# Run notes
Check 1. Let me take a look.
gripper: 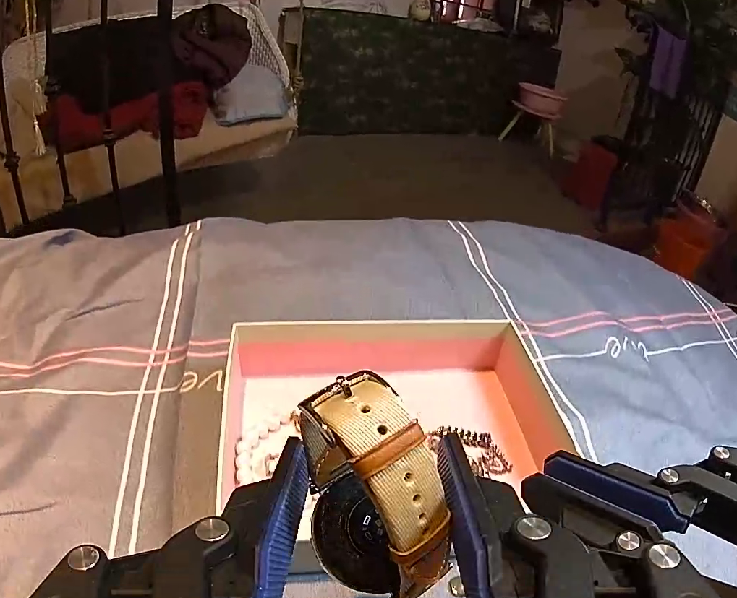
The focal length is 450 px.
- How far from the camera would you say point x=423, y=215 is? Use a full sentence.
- The distance from the camera to point x=423, y=215 is 1.7 meters.
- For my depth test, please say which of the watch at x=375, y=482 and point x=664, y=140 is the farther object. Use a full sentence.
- Comparing how far the watch at x=375, y=482 and point x=664, y=140 are from the camera, the farther is point x=664, y=140.
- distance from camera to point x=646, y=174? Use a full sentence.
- Measured from the camera, point x=646, y=174 is 1.9 meters away.
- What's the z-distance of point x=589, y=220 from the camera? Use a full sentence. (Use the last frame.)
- Point x=589, y=220 sits 1.9 meters from the camera.
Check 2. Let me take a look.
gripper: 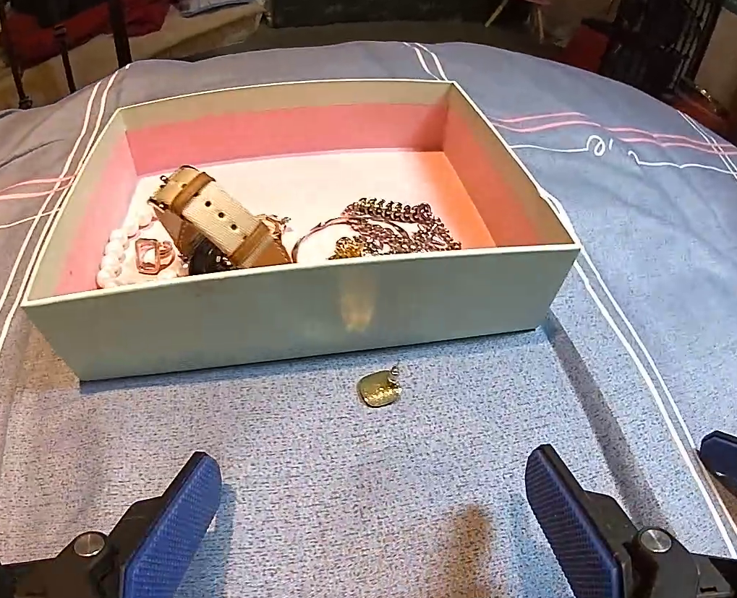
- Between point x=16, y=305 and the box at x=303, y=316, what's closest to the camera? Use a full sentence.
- From the camera's viewpoint, the closer of point x=16, y=305 and the box at x=303, y=316 is the box at x=303, y=316.
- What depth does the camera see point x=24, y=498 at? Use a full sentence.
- From where the picture was taken, point x=24, y=498 is about 0.1 meters away.
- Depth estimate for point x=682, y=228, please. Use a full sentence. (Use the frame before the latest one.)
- The depth at point x=682, y=228 is 1.8 meters.
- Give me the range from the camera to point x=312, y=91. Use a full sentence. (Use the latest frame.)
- From where the picture was taken, point x=312, y=91 is about 0.2 meters away.
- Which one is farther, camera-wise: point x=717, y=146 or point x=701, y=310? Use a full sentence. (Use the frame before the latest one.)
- Of the two, point x=717, y=146 and point x=701, y=310, the farther is point x=717, y=146.
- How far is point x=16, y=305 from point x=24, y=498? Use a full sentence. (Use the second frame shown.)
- The real-world distance between point x=16, y=305 and point x=24, y=498 is approximately 0.1 meters.
